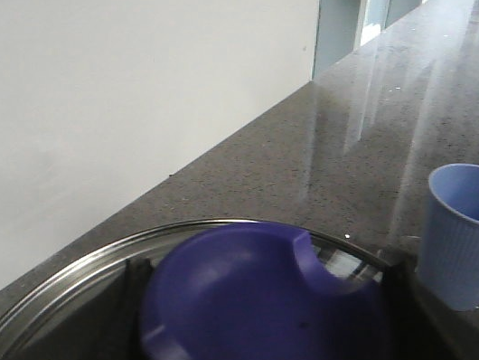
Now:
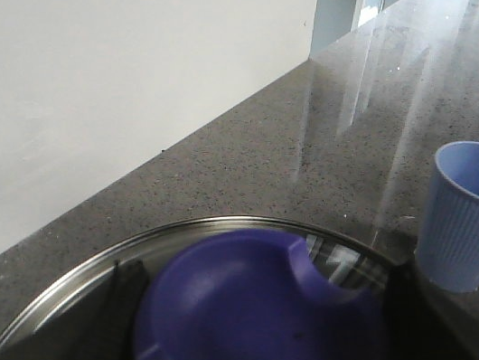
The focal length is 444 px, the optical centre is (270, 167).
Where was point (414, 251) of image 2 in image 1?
[415, 270]
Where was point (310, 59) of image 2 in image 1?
[311, 81]
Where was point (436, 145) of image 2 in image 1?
[436, 164]
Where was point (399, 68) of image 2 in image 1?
[399, 88]
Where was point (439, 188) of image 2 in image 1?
[433, 210]
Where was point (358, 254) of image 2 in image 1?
moved
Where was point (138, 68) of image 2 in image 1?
[146, 99]
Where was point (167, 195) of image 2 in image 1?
[174, 219]
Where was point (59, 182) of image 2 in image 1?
[71, 209]
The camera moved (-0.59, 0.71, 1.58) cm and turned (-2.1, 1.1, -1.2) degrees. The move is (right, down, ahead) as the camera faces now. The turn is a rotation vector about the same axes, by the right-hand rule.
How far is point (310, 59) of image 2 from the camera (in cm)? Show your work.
Same point in image 1: (311, 81)
Lens distortion: small
With the camera's turn undone = (311, 81) rotated by (2.1, -1.1, 1.2) degrees = (305, 65)
Disparity in y = 65 - 59 = 6 px, too small to triangulate
Estimated depth ≈ 74.1 cm
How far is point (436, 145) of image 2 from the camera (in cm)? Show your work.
Same point in image 1: (436, 164)
Lens distortion: small
With the camera's turn undone = (436, 164) rotated by (2.1, -1.1, 1.2) degrees = (427, 151)
Disparity in x = 427 - 436 = -9 px, too small to triangulate
Estimated depth ≈ 56.3 cm
